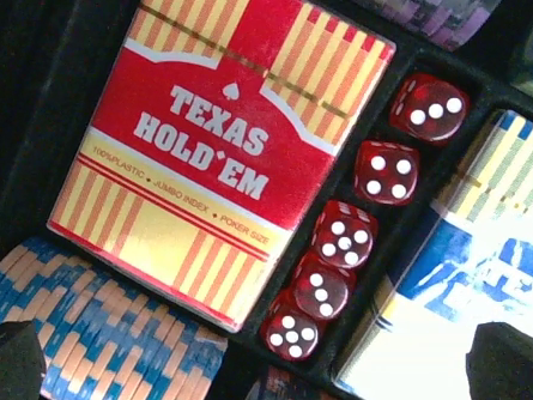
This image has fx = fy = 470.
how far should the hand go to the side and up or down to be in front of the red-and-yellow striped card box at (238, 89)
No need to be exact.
left by 4 mm, then up by 41 mm
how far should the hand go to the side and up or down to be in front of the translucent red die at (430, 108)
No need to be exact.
right by 46 mm, then up by 37 mm
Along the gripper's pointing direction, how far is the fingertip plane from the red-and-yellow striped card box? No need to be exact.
51 mm
